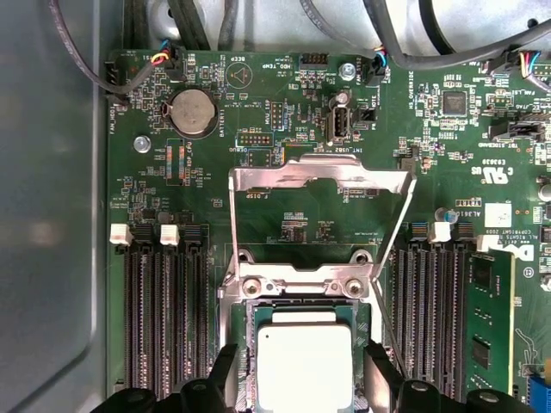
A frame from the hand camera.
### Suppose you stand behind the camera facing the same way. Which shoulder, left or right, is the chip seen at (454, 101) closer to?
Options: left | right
right

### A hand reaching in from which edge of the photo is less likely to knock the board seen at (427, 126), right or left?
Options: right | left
left

